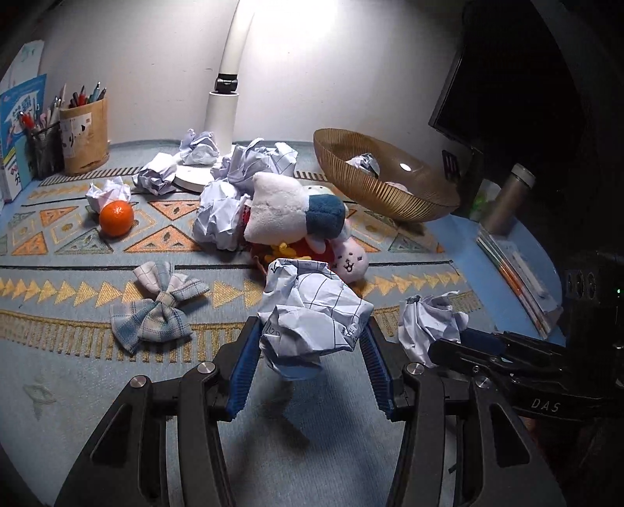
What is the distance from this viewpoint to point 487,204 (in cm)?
48.6

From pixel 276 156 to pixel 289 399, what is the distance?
20.5 centimetres

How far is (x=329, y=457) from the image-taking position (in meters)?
0.116

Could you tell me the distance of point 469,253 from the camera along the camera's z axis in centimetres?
36.5

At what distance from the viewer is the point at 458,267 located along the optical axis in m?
0.319

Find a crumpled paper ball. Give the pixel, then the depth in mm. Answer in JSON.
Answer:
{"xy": [312, 312], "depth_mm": 97}

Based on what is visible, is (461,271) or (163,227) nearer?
(163,227)

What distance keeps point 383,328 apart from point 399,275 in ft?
0.273

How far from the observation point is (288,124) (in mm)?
398

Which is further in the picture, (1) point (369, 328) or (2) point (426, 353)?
(2) point (426, 353)

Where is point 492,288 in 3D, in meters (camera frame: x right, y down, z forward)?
(0.300, 0.047, 0.308)

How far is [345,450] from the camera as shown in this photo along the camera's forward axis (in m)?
0.120

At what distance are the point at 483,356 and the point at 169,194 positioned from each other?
1.168ft

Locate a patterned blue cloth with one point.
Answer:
(116, 390)

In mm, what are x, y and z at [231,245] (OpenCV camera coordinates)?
(-69, -14, 205)

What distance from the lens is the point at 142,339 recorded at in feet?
0.418

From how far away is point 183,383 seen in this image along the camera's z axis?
64 millimetres

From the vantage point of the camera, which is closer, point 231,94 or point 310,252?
point 310,252

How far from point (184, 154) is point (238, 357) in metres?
0.304
